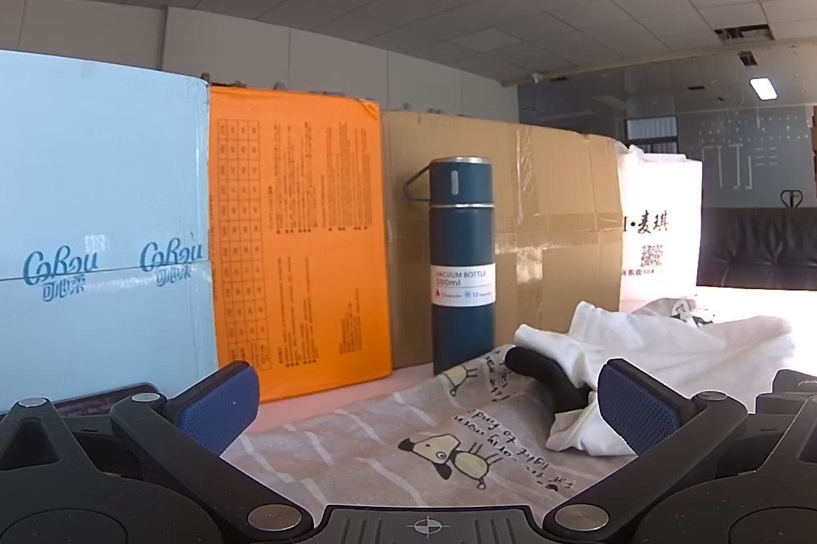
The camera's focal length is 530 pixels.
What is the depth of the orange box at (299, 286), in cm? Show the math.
Real span ~ 28.0 cm
Endpoints: (291, 93), (304, 393)
Span in the image = sqrt((304 - 291)**2 + (393 - 93)**2) = 300 px
Depth = focal length * real span / span in the image = 530 * 28.0 / 300 = 49.5 cm
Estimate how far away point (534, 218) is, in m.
0.66
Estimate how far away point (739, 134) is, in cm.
515.6
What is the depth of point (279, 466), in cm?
30.3
